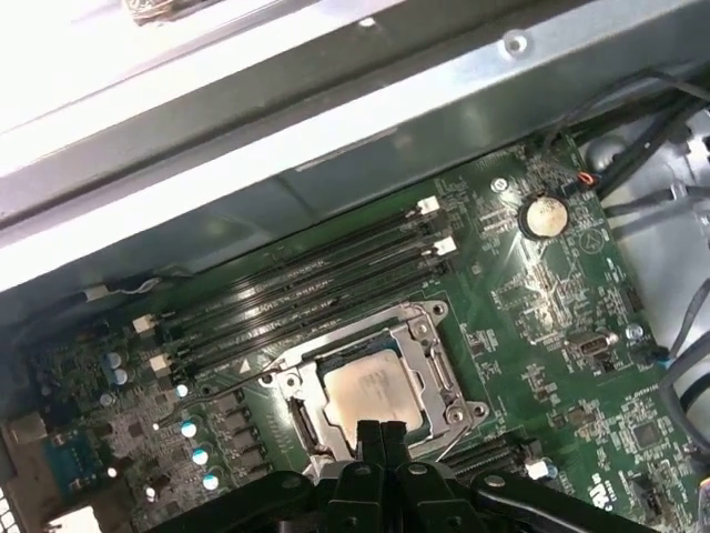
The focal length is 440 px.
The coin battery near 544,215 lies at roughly 21.6 centimetres from the camera.
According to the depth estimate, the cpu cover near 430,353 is 21.8 centimetres from the camera.
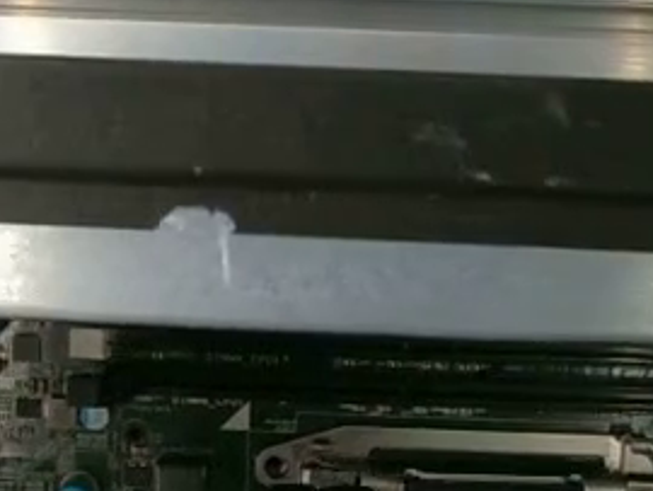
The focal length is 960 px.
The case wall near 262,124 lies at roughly 6.6 centimetres from the camera.
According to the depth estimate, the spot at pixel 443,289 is 6.9 centimetres from the camera.
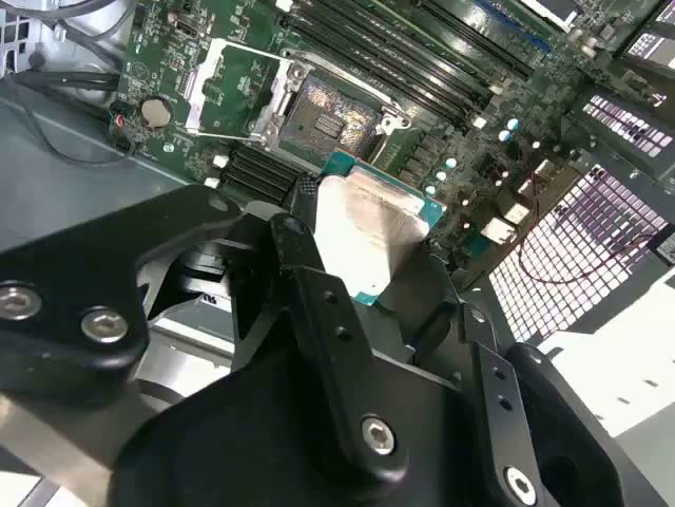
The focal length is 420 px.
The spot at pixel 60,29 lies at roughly 28.1 centimetres from the camera.
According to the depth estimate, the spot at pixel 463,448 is 7.5 centimetres from the camera.
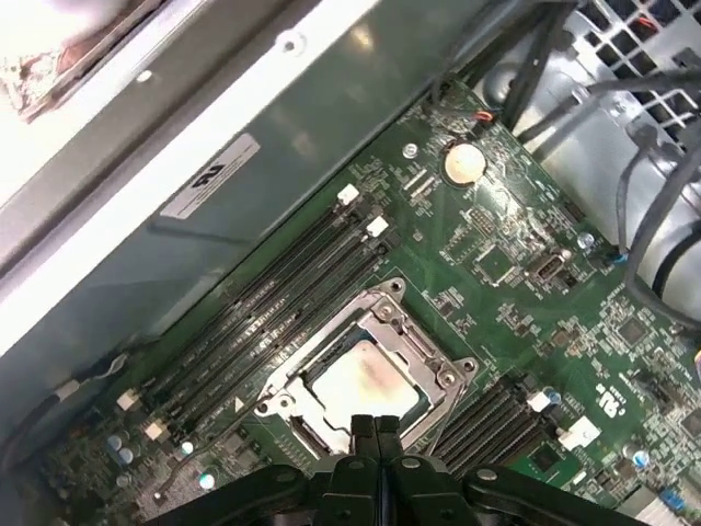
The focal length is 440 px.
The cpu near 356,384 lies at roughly 21.7 centimetres from the camera.
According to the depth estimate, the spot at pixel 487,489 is 10.3 centimetres from the camera.
